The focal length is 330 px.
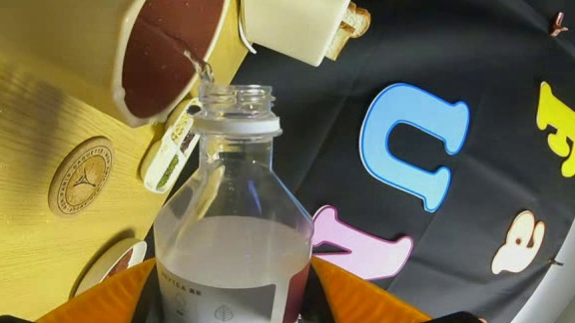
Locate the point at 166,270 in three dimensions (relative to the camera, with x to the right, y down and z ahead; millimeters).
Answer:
(-41, 46, 106)

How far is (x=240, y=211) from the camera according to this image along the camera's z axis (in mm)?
107

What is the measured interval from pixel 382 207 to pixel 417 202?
10.4 centimetres

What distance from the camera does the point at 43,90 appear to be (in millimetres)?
176

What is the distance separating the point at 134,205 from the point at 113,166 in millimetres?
117

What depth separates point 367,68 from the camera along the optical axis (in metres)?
0.806

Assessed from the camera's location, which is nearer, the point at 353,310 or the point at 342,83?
the point at 353,310

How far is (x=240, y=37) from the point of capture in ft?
1.876

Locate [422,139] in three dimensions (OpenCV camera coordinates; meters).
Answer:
(0.361, -0.059, 0.820)

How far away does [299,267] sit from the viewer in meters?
0.112

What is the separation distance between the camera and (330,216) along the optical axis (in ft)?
2.543

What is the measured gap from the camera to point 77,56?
0.089 m

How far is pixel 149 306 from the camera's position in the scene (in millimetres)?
99

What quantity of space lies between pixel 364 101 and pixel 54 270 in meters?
0.758

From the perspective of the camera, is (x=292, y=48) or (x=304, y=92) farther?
(x=304, y=92)

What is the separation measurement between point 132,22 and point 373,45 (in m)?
0.841

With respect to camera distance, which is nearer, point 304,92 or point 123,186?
point 123,186

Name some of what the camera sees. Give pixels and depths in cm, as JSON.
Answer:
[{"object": "bottle", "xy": [235, 251], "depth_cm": 10.2}, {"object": "coaster", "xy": [81, 176], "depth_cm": 25.2}, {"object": "pale box-like appliance", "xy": [301, 0], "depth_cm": 39.1}, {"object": "cup", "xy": [100, 16], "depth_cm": 8.2}]
